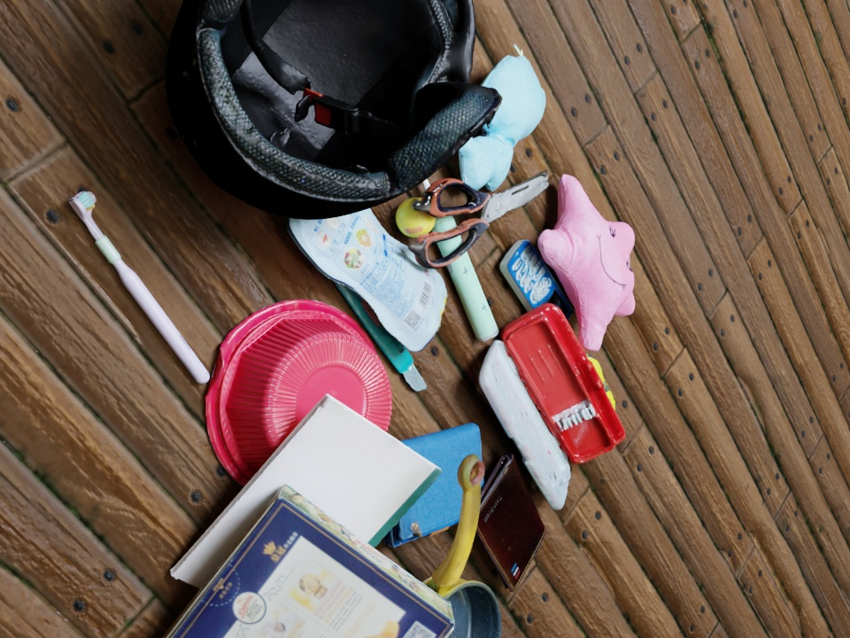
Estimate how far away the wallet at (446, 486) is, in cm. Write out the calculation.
Edge pixels: (476, 424), (389, 547)
Physical span ~ 15.5 cm
Span in the image = sqrt((476 - 389)**2 + (547 - 424)**2) = 151 px
Focal length ~ 810 px
Depth = focal length * physical span / span in the image = 810 * 15.5 / 151 = 83.1 cm
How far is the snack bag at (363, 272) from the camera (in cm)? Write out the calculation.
Edge pixels: (292, 219), (426, 345)
Physical span ~ 17.9 cm
Span in the image = sqrt((426 - 292)**2 + (345 - 219)**2) = 184 px
Depth = focal length * physical span / span in the image = 810 * 17.9 / 184 = 78.8 cm
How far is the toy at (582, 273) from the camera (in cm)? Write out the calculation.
Edge pixels: (561, 175), (627, 316)
Physical span ~ 18.1 cm
Span in the image = sqrt((627 - 561)**2 + (316 - 175)**2) = 156 px
Depth = focal length * physical span / span in the image = 810 * 18.1 / 156 = 94.0 cm
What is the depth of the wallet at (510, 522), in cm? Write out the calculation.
Edge pixels: (506, 453), (514, 590)
Physical span ~ 15.0 cm
Span in the image = sqrt((514 - 506)**2 + (590 - 453)**2) = 137 px
Depth = focal length * physical span / span in the image = 810 * 15.0 / 137 = 88.7 cm
